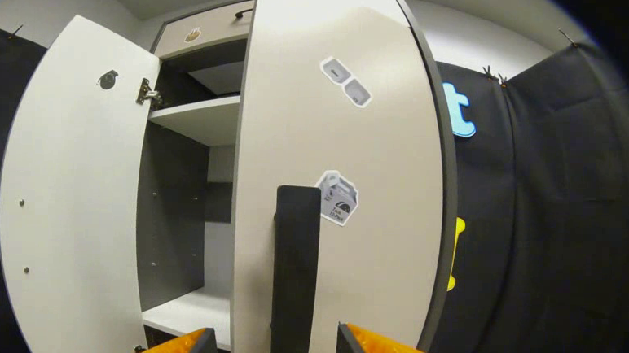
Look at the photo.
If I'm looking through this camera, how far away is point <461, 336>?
0.778 meters.
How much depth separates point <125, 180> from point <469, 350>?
0.405 meters.
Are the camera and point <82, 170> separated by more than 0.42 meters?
No.
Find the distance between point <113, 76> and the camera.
0.305 meters.
